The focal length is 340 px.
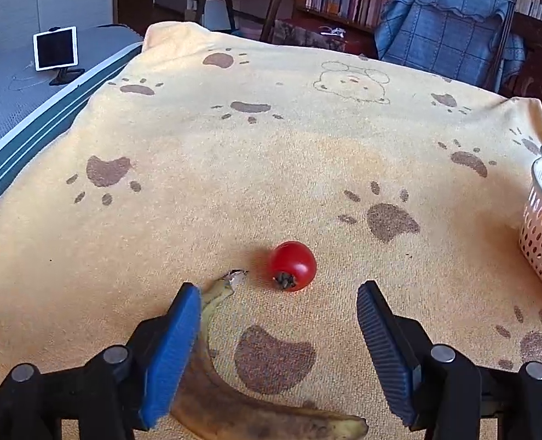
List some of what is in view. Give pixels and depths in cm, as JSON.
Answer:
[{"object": "towel", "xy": [282, 146], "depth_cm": 28.5}, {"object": "banana", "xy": [259, 431], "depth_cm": 12.1}]

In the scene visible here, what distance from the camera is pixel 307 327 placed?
0.601ft

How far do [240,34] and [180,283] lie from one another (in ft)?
8.824

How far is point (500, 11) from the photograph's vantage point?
2.639 feet

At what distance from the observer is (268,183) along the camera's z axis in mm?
260

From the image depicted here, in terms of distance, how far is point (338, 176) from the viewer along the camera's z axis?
10.70 inches

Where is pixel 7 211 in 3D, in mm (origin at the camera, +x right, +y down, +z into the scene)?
(-201, -3, 199)

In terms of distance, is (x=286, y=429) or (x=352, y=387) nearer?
(x=286, y=429)

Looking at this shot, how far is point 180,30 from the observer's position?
0.436m

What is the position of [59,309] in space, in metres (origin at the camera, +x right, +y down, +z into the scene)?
(-0.126, 0.055, 0.169)

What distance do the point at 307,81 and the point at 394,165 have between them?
17.5 centimetres

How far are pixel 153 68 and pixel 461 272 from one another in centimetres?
42.8

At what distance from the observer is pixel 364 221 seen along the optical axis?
244 mm

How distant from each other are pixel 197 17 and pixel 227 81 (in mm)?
2947

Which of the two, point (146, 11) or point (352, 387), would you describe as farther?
point (146, 11)

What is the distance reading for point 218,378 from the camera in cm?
14.0

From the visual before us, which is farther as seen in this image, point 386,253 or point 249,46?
point 249,46

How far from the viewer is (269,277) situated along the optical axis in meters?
0.205
